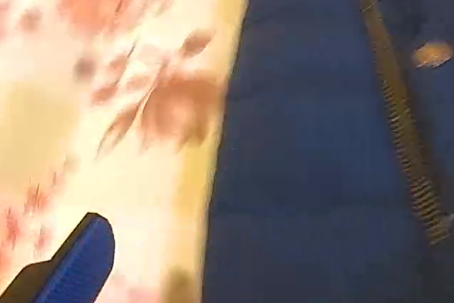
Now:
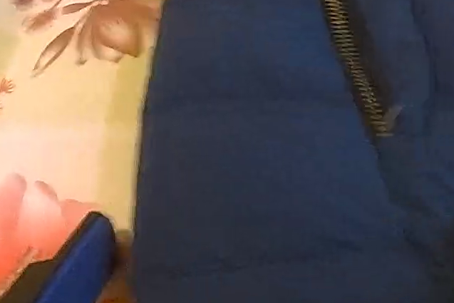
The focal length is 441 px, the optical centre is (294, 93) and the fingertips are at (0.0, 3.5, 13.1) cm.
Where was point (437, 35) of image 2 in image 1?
out of view
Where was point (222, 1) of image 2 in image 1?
[283, 88]
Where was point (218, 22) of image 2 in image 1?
[280, 112]
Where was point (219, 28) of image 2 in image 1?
[280, 124]
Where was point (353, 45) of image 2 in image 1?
[411, 143]
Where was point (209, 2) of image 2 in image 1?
[271, 90]
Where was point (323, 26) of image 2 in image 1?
[382, 120]
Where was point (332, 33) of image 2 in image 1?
[391, 130]
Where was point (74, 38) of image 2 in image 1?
[138, 116]
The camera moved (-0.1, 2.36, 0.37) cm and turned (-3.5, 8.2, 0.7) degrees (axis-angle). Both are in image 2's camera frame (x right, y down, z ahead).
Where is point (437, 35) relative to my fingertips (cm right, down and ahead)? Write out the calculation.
Same point in image 1: out of view, so can't triangulate
Depth by eye ≈ 14.7 cm
Right of the camera ≈ 5.0 cm
Down from the camera ≈ -2.0 cm
From the fingertips = (right, down, depth) - fingertips = (5.0, -2.0, 14.7) - (0.0, 3.5, 13.1) = (5.0, -5.5, 1.6) cm
If I closed now, would that point be between the fingertips? no
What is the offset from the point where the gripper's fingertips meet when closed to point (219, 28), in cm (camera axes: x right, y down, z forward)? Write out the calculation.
Same point in image 1: (280, 124)
Lens distortion: small
Without the rotation = (280, 124) rotated by (3.5, -8.2, -0.7) degrees = (216, 98)
Shift in y = 98 - 28 = 70 px
Pixels from centre = 98 - 93 = 5 px
Depth = (focal length * move down - pixels from centre * move ahead) / shift = (441 * 2.36 - 5 * 0.37) / 70 = (1040.76 - 1.85) / 70 = 1038.91 / 70 = 14.8 cm
Right of the camera = (x - centre x) * depth / focal length = (219 - 294) * 14.8 / 441 = -2.5 cm
Down from the camera = (y - centre y) * depth / focal length = (28 - 93) * 14.8 / 441 = -2.2 cm
From the fingertips = (right, down, depth) - fingertips = (-2.5, -2.2, 14.8) - (0.0, 3.5, 13.1) = (-2.5, -5.7, 1.7) cm
If I closed now, would that point be between the fingertips? no
